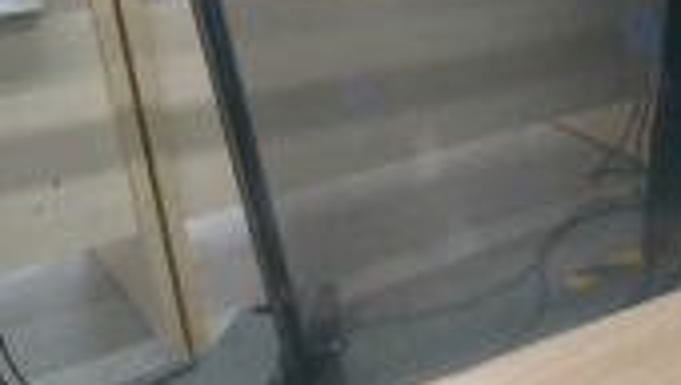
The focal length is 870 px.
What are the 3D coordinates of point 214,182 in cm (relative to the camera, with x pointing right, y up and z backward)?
(-18.8, 1.2, -138.9)

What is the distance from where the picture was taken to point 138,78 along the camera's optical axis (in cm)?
127.3

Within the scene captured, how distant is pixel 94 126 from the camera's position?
1.258m

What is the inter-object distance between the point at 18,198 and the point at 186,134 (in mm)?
245

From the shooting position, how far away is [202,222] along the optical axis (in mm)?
1425

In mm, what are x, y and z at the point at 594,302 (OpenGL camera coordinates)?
(33, -14, -109)

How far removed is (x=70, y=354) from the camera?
1.507 metres

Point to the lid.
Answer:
(458,118)

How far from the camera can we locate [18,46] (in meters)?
1.171

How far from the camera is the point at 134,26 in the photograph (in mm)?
1248

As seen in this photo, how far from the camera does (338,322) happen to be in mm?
91

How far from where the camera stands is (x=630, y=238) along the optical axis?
112 mm
